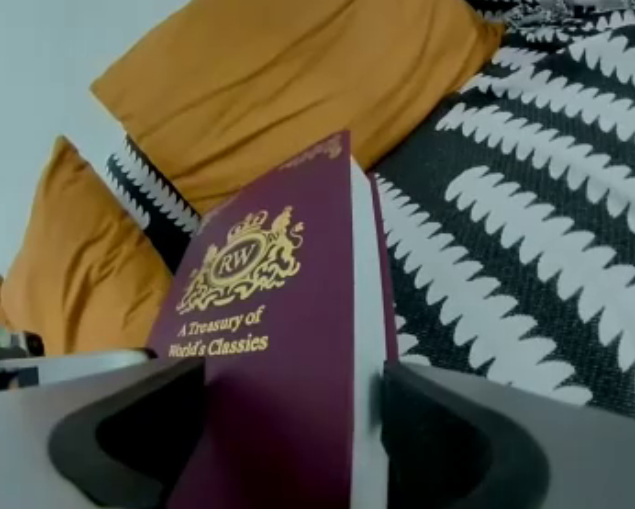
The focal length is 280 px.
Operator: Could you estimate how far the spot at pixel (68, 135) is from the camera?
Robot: 0.414 m
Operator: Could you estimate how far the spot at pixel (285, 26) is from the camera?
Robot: 0.263 m
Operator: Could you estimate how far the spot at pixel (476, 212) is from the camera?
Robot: 0.200 m
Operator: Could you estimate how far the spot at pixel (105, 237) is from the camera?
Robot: 0.311 m
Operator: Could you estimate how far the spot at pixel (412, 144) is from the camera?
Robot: 0.296 m
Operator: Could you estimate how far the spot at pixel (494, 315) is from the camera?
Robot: 0.157 m
